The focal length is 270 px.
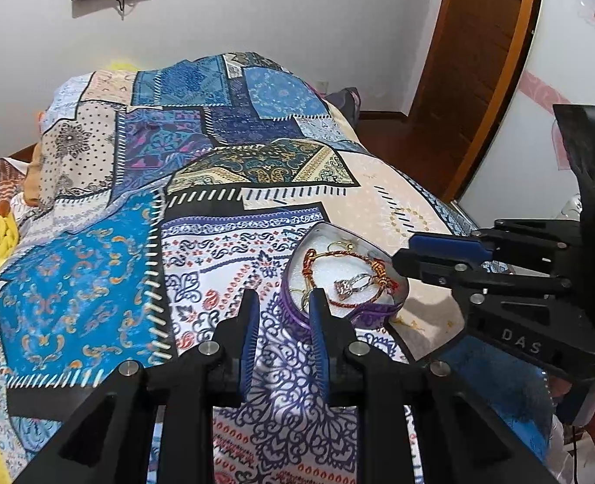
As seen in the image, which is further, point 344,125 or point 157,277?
point 344,125

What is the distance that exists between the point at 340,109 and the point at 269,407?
155.3 cm

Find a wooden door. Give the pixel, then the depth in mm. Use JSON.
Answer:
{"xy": [472, 58], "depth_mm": 1183}

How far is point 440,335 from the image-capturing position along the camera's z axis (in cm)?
20.3

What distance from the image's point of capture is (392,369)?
6.9cm

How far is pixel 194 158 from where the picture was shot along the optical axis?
1.162 feet

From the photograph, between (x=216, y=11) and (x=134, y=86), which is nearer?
(x=134, y=86)

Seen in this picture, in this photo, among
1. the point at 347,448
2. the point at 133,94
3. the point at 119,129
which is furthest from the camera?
the point at 133,94

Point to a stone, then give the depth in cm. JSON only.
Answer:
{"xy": [348, 286], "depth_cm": 20.1}

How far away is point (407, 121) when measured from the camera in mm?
1991

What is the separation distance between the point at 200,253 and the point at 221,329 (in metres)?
0.147

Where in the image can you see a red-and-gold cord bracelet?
(341, 256)

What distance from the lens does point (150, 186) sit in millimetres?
336

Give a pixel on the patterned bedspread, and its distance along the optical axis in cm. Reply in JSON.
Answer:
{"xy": [110, 276], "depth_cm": 20.0}

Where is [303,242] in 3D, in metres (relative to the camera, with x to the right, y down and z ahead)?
(0.005, 0.000, 0.217)

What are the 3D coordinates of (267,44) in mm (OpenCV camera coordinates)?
(-156, -1089, 1181)

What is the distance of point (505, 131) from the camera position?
812mm

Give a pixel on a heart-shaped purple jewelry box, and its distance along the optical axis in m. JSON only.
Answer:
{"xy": [372, 315], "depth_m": 0.189}

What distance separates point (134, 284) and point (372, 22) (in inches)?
75.73

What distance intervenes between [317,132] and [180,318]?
0.531 metres

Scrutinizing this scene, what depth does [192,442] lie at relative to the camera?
0.044 m

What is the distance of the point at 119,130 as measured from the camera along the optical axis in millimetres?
429
